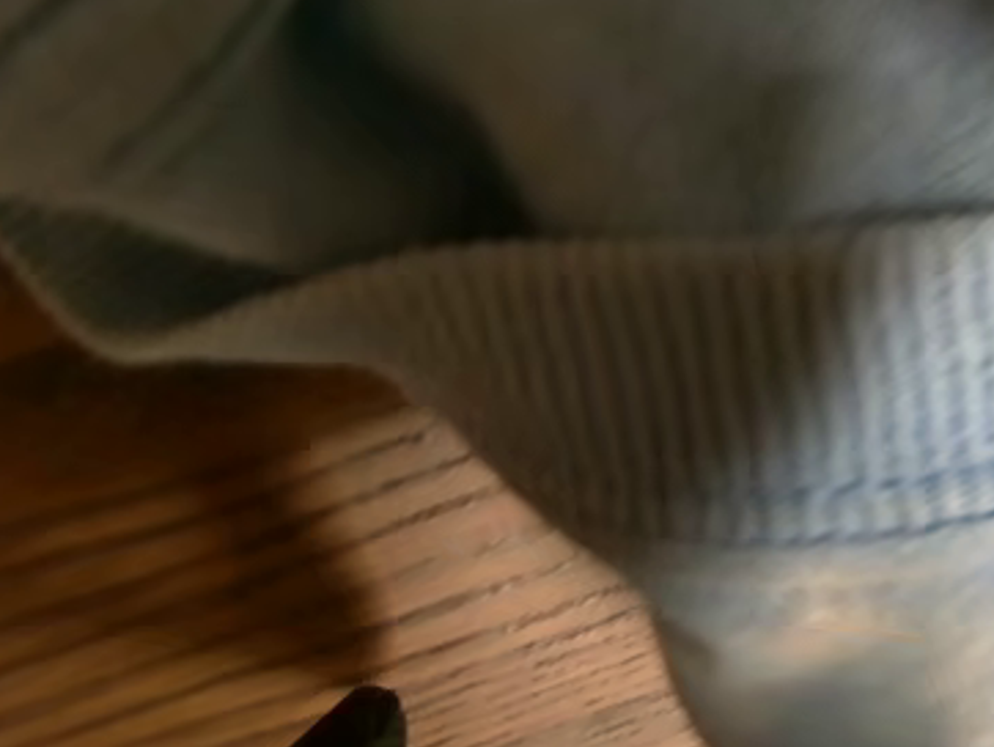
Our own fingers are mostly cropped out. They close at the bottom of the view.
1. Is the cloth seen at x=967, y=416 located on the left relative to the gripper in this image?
No
